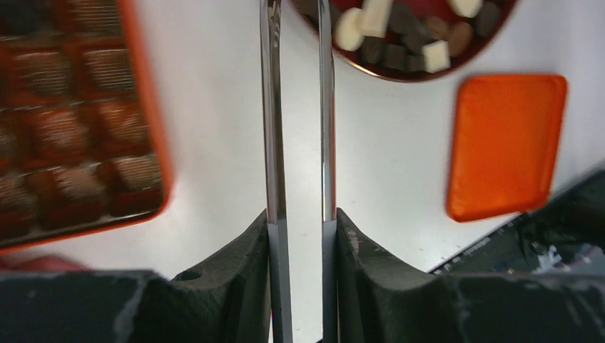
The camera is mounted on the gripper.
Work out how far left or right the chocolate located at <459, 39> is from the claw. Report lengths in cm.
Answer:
About 16.5 cm to the right.
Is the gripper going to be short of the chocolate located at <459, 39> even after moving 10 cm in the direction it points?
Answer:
Yes.
